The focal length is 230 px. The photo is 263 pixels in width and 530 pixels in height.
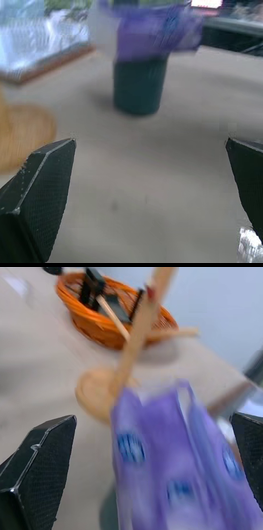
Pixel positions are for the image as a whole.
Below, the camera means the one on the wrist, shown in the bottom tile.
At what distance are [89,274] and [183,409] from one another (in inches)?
13.07

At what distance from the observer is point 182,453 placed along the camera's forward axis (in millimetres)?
155

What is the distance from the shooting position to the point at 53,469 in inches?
2.98

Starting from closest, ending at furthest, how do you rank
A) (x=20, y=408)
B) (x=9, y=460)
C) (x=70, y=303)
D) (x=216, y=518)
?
(x=9, y=460) → (x=216, y=518) → (x=20, y=408) → (x=70, y=303)

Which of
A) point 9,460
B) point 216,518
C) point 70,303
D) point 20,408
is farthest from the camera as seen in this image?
point 70,303

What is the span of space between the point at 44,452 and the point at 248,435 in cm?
7.5

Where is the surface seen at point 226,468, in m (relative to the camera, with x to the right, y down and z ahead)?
(0.062, 0.045, 0.149)

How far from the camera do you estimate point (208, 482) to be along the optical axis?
5.53 inches

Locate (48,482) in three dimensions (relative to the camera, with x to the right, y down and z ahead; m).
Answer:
(-0.026, 0.026, 0.072)

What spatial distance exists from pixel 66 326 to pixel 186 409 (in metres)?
0.34

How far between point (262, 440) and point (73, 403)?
243 millimetres

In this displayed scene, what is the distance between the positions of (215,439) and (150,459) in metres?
0.05

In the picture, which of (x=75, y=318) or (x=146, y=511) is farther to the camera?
(x=75, y=318)

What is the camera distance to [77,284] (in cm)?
46.2

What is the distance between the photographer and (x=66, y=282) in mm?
435

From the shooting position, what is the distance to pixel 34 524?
0.208 feet

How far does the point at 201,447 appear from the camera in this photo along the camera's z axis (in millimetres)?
160

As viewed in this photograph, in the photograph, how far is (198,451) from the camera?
157 mm

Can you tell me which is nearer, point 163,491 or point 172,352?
point 163,491

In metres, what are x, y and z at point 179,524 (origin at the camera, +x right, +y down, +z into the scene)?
(0.026, 0.068, 0.124)

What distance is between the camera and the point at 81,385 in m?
0.31

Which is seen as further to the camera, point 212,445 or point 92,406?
point 92,406

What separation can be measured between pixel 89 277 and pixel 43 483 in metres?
0.41
